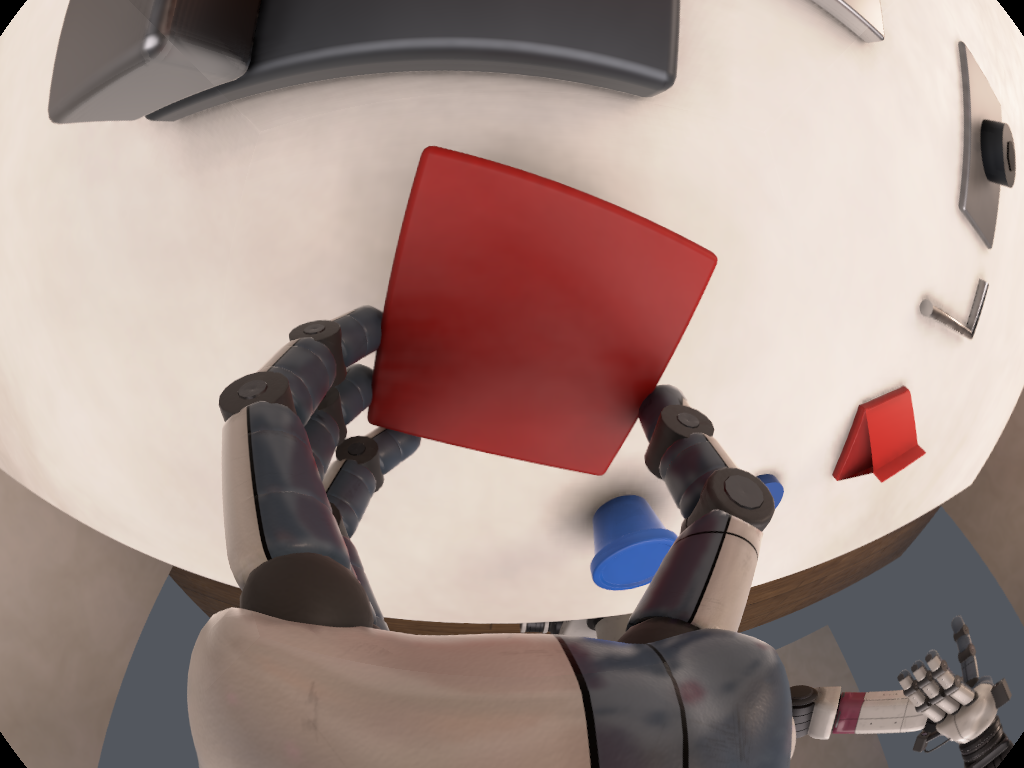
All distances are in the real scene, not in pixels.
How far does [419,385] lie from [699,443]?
0.304 ft

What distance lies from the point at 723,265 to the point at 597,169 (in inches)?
3.37

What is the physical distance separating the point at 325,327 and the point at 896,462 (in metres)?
0.436

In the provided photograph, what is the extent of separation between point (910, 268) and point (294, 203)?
432mm

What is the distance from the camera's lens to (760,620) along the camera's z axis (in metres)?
2.656

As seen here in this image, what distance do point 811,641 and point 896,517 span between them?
710.9 cm

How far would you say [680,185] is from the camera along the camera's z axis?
150 mm

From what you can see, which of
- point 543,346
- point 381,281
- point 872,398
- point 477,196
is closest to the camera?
point 477,196

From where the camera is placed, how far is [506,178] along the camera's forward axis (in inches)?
3.66

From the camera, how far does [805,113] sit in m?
0.123

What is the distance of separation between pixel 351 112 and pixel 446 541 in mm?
281

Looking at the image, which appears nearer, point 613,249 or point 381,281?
point 613,249

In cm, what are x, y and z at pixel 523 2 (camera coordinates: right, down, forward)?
(0.4, -13.9, 8.5)

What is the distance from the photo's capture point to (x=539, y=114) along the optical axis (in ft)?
0.436

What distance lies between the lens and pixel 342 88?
118mm

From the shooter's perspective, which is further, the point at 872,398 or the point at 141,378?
the point at 872,398

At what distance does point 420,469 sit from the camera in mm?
227

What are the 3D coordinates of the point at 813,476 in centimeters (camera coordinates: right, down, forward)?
(29.4, 9.0, 27.3)

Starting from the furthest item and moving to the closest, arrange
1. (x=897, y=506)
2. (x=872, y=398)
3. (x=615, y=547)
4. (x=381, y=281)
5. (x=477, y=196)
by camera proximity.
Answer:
(x=897, y=506) > (x=872, y=398) > (x=615, y=547) > (x=381, y=281) > (x=477, y=196)

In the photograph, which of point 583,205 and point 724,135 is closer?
point 583,205

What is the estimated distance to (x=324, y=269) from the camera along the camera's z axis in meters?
0.161

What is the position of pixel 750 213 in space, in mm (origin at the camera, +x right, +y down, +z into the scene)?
(127, -91, 156)

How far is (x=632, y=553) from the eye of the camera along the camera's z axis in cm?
21.2
